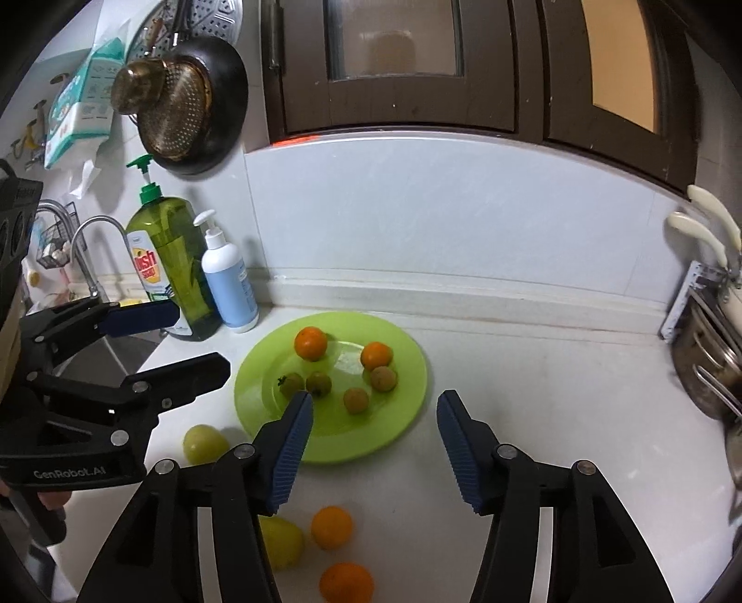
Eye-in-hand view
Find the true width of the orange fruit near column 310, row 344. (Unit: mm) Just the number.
40
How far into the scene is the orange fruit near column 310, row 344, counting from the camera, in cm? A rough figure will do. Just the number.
33
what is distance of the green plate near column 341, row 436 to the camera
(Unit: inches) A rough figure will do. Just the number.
10
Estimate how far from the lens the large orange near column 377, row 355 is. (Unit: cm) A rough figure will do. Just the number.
32
